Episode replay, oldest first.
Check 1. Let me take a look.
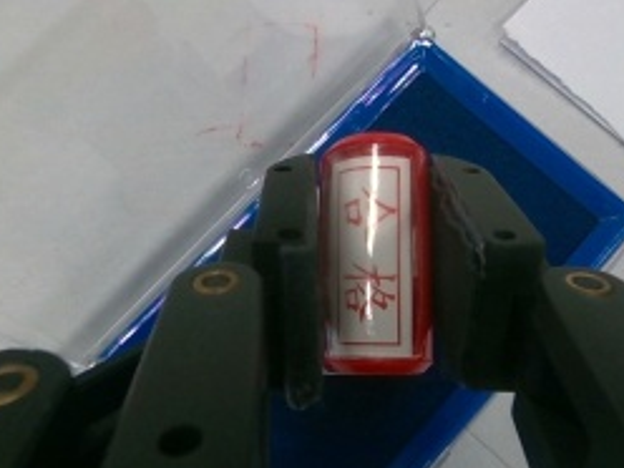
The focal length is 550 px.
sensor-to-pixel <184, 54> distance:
18.3 centimetres.
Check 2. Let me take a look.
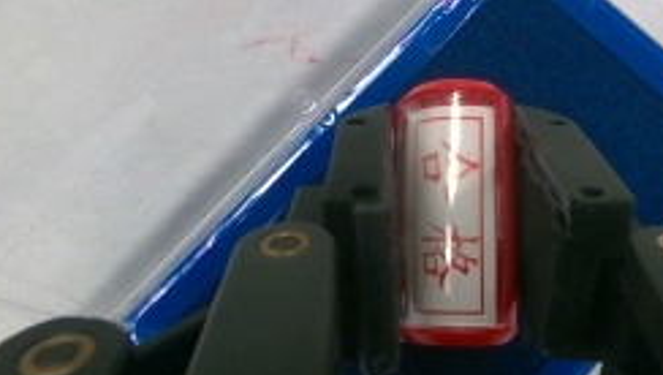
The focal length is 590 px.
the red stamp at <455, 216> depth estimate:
10.1 centimetres.
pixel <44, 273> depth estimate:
15.6 centimetres.
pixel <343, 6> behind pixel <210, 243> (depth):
2.5 centimetres.
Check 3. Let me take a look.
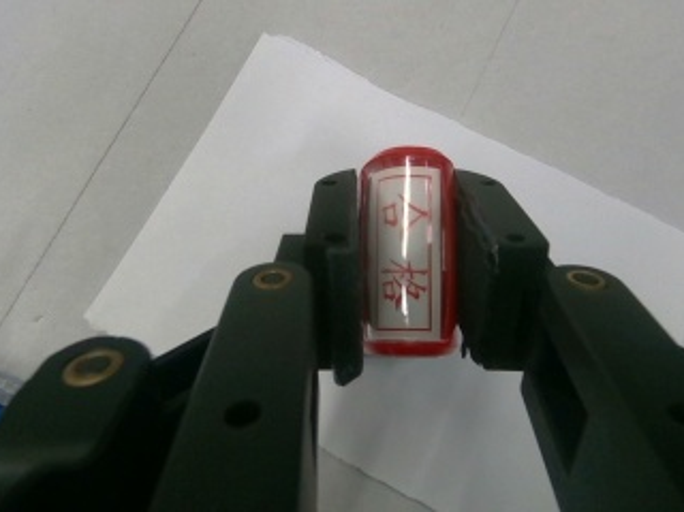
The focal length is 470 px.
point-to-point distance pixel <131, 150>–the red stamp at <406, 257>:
9.4 centimetres.
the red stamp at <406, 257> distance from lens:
10.2 centimetres.
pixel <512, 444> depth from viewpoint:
12.4 centimetres.
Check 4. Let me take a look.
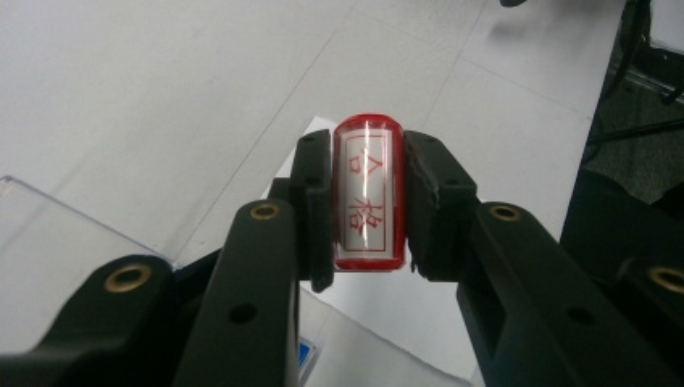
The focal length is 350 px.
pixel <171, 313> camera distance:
6.3 centimetres.
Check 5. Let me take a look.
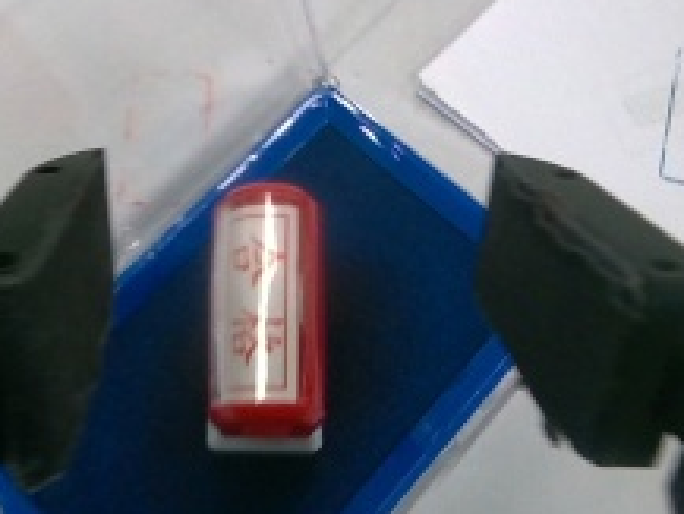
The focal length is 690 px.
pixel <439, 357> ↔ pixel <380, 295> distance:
2.0 centimetres.
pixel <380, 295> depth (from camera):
16.9 centimetres.
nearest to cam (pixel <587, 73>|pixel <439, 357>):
Pixel <439, 357>.
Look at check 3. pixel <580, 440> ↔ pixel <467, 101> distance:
10.7 centimetres.
